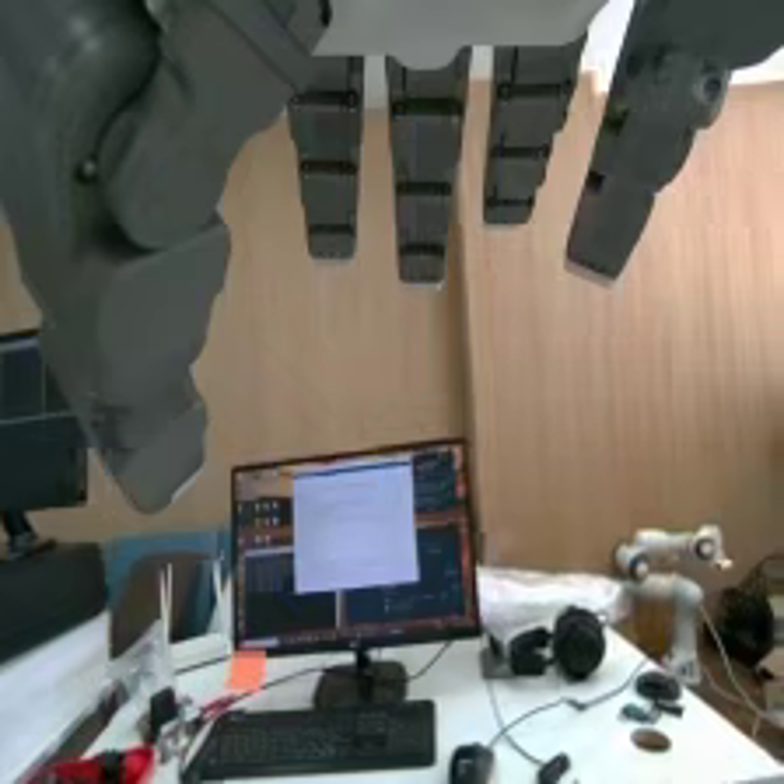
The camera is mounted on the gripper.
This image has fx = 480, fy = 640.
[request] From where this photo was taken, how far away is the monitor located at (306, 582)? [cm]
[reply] Approx. 105.2 cm.
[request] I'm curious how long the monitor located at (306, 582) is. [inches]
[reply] Approx. 20.8 in.
